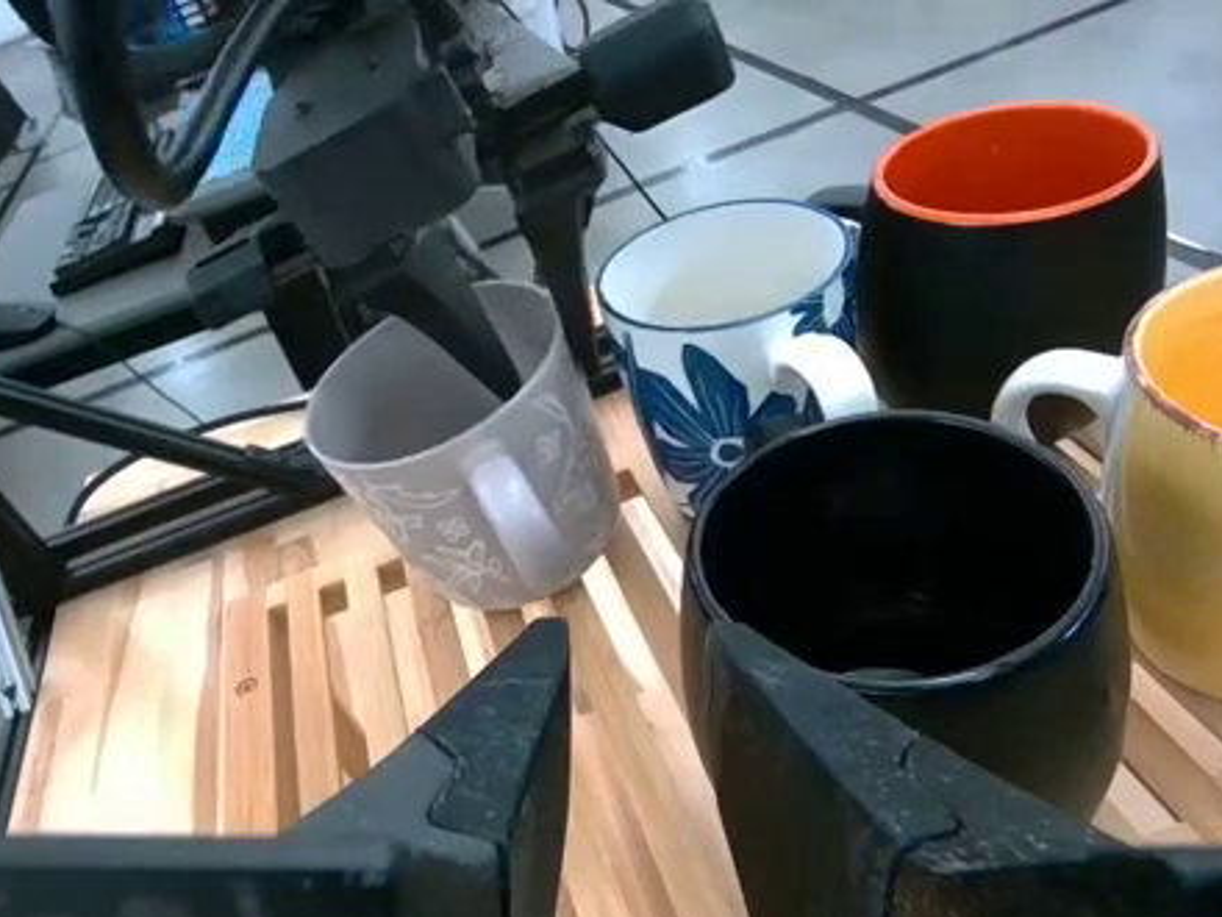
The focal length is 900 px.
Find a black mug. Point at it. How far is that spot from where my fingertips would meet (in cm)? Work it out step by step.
Where the fingertips would meet: pixel (636, 661), depth ≈ 10.9 cm
Black mug: pixel (898, 543), depth ≈ 24.4 cm
Forward = object depth - fingertip depth = 24.4 - 10.9 = 13.5 cm
Right of the fingertips ≈ 8.4 cm
Down from the fingertips ≈ -0.9 cm
Total distance = sqrt(forward^2 + right^2 + down^2) = sqrt(13.5^2 + 8.4^2 + (-0.9)^2) = 15.9 cm
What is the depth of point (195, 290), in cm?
28.4
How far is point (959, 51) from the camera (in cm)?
325.0
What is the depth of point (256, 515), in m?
0.709
